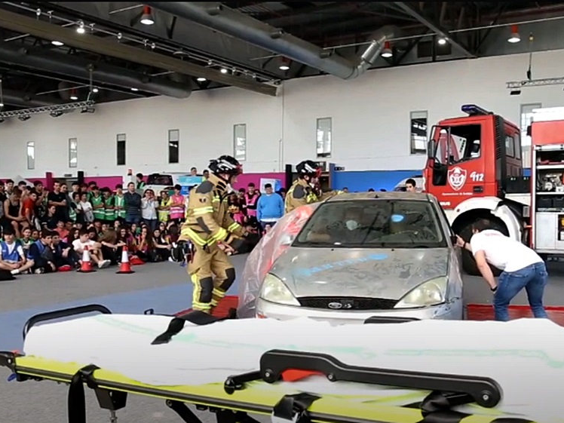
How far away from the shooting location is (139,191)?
15915 mm

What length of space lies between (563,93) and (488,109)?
198cm

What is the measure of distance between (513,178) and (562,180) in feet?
2.53

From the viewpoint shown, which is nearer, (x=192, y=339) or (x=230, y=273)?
(x=192, y=339)

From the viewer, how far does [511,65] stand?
46.9 ft

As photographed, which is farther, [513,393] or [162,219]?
[162,219]

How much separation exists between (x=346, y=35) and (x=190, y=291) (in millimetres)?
6434

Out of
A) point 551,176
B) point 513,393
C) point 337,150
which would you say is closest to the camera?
point 513,393

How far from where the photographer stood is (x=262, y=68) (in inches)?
655

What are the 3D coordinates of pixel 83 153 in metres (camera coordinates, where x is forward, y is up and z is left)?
(23.88, 2.53, 8.60)

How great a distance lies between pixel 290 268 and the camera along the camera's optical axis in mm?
4196

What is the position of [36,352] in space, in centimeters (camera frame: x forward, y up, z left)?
(199, -51, 88)

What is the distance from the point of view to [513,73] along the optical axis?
14280 millimetres

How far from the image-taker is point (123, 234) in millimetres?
12548

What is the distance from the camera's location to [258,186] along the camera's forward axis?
60.6 ft

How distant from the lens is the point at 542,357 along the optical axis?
56.5 inches

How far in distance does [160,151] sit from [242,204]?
7405 millimetres

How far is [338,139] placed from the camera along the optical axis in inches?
677

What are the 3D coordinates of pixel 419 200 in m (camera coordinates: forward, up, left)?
(5.18, 0.11, -1.37)

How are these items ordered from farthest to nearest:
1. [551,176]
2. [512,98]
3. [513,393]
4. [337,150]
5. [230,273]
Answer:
1. [337,150]
2. [512,98]
3. [551,176]
4. [230,273]
5. [513,393]

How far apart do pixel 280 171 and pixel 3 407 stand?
1520 centimetres

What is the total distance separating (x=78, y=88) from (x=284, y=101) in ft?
28.0
